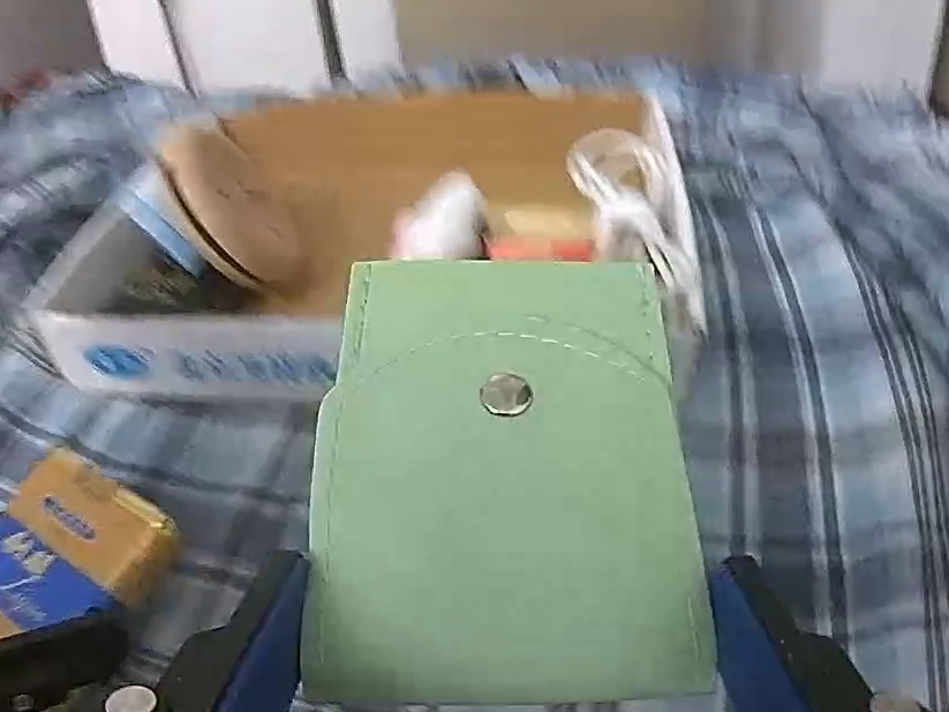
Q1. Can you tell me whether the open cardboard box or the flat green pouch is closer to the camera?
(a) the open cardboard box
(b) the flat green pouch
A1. b

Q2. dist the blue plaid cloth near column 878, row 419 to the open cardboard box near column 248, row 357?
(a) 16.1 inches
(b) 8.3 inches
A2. b

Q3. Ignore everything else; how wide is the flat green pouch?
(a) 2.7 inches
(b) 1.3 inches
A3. a

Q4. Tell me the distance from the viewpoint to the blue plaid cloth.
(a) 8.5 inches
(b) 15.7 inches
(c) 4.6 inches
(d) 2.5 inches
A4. a

